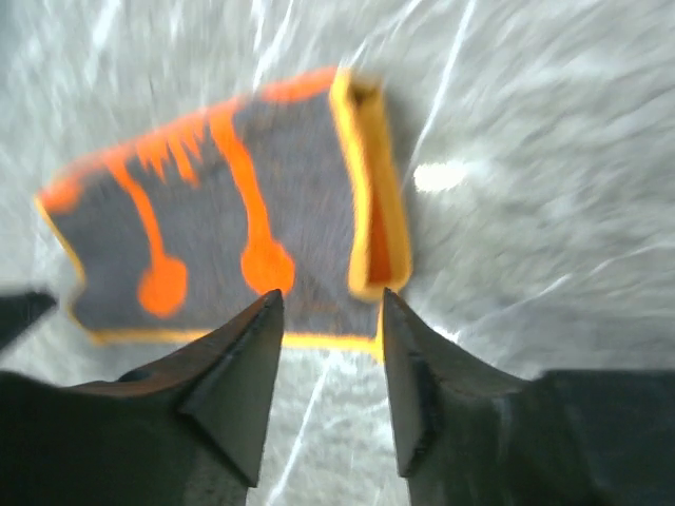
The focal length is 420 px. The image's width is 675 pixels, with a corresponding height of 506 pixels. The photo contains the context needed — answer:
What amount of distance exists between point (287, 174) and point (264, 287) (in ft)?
0.205

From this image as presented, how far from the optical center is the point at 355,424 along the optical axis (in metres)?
0.225

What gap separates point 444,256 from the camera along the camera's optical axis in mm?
197

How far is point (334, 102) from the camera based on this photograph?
0.577 feet

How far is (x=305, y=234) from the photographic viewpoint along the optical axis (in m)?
0.207

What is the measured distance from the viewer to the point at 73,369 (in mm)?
346

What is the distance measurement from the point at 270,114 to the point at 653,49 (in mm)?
158

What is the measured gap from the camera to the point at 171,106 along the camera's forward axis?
271mm

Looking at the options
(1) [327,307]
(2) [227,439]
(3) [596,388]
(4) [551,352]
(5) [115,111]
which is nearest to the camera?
(3) [596,388]

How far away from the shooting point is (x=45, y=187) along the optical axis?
0.344m

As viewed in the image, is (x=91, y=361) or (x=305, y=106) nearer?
(x=305, y=106)

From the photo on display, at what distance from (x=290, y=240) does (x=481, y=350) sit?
107mm

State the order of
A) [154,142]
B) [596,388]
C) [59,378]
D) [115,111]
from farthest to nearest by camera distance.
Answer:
[59,378] > [115,111] > [154,142] > [596,388]

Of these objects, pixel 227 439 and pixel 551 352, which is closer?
pixel 227 439

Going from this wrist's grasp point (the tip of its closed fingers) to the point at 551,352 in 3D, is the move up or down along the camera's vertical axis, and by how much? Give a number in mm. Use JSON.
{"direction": "down", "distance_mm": 26}

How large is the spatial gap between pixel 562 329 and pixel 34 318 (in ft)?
0.892

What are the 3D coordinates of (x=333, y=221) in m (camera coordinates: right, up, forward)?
(-0.006, 0.014, 0.195)

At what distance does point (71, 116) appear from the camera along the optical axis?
32.2cm

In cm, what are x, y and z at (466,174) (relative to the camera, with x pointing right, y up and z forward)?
(5.5, 3.5, 18.9)

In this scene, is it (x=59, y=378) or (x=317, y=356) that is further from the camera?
(x=59, y=378)

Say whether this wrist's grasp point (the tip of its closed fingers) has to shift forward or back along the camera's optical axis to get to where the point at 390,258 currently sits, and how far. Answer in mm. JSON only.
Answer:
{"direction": "forward", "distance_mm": 51}

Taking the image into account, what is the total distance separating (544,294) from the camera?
178 millimetres

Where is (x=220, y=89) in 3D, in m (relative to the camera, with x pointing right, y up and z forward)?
(-0.076, 0.099, 0.251)

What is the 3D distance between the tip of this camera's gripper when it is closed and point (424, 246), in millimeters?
71

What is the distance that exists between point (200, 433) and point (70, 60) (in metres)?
0.358

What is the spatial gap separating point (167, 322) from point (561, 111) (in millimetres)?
243

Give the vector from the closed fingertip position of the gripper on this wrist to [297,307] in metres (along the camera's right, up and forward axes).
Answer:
(-0.020, -0.011, 0.069)
